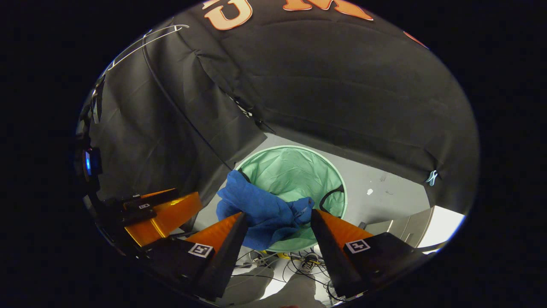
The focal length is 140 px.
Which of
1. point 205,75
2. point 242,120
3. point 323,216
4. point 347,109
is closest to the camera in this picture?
point 323,216

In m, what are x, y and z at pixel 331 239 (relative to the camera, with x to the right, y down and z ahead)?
(0.047, 0.077, 0.086)

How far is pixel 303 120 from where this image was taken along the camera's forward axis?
767mm

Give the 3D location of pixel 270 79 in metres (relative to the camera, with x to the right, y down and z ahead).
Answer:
(-0.022, -0.459, 0.605)

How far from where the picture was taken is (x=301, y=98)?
62.5 cm

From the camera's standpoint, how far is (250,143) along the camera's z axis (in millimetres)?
1021

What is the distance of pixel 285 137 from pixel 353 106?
591mm

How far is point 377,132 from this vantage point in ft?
1.74

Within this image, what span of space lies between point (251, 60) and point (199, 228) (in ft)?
4.19

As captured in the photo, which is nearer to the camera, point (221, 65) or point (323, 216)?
point (323, 216)

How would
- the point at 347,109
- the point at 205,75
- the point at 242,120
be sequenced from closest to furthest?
the point at 347,109 → the point at 205,75 → the point at 242,120

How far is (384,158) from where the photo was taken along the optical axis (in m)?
0.63

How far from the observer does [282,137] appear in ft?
3.38

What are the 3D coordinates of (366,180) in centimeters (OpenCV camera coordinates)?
(57.8, 16.8, 70.2)

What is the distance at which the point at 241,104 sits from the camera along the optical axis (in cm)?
88.0

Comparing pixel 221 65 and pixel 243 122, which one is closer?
pixel 221 65

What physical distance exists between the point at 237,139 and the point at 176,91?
0.58 metres

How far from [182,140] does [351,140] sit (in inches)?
39.94

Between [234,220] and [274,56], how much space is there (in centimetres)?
69.9

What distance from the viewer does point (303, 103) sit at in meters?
0.65

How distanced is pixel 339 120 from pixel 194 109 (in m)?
0.83

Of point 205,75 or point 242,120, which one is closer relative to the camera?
point 205,75

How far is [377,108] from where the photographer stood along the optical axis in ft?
1.40
